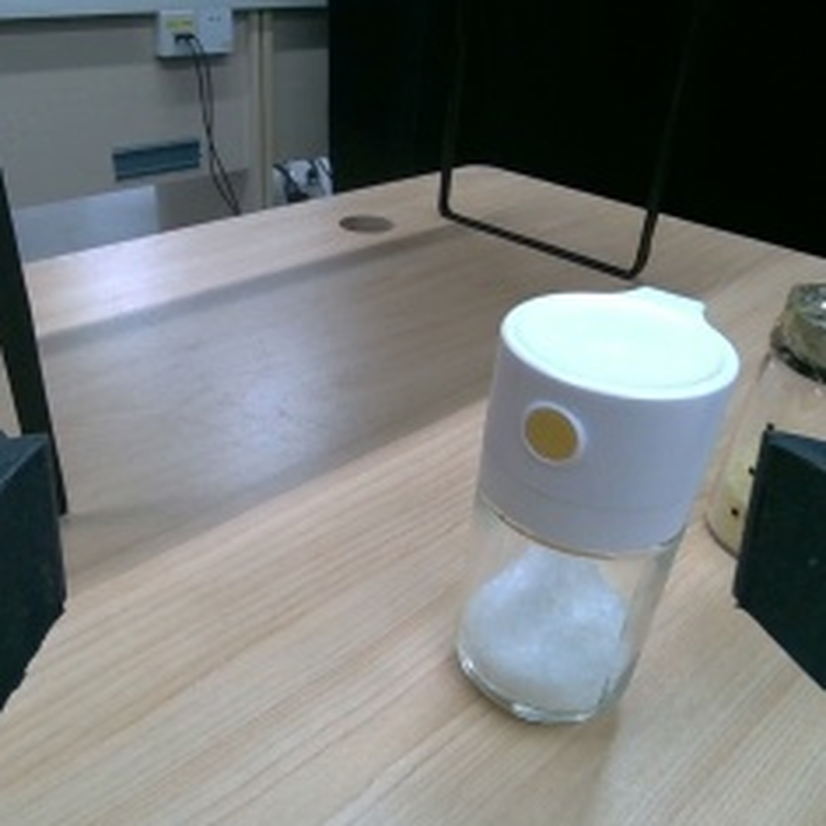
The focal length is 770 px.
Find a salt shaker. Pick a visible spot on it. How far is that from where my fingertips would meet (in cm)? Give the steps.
Where the fingertips would meet: pixel (379, 471), depth ≈ 11.4 cm
Salt shaker: pixel (596, 502), depth ≈ 23.2 cm
Forward = object depth - fingertip depth = 23.2 - 11.4 = 11.8 cm
Right of the fingertips ≈ 7.6 cm
Down from the fingertips ≈ 1.7 cm
Total distance = sqrt(forward^2 + right^2 + down^2) = sqrt(11.8^2 + 7.6^2 + 1.7^2) = 14.1 cm
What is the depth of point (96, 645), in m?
0.327
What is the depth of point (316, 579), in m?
0.366
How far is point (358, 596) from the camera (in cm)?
35.6
